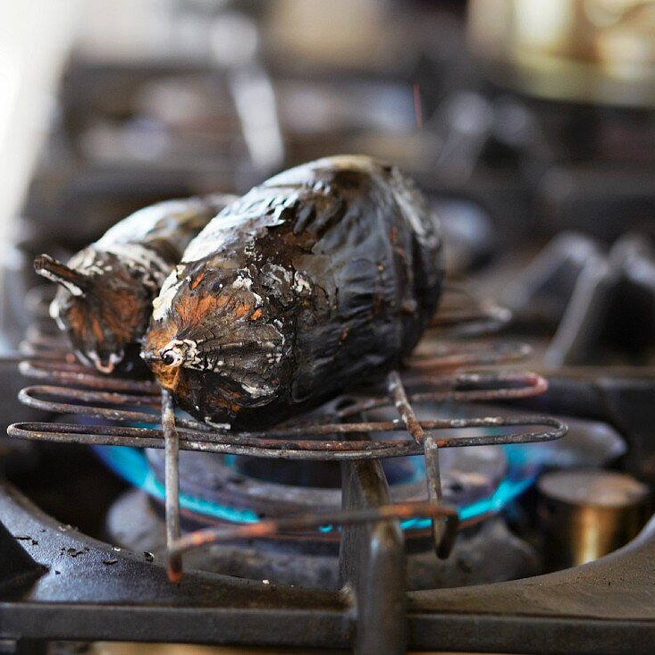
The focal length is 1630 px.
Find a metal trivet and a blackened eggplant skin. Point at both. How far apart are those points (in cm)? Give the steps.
Metal trivet: at (310, 430), depth ≈ 51.0 cm
Blackened eggplant skin: at (298, 294), depth ≈ 49.9 cm
Gap across the image ≈ 4.2 cm
Depth gap = 51.0 − 49.9 = 1.1 cm
Distance = √(gap across the image² + depth gap²) = √(4.2² + 1.1²) = 4.3 cm
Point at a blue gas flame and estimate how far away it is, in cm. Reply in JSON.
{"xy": [477, 508], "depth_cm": 56.6}
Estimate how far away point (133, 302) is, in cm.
52.3
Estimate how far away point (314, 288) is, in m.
0.503
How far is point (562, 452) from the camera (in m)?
0.632
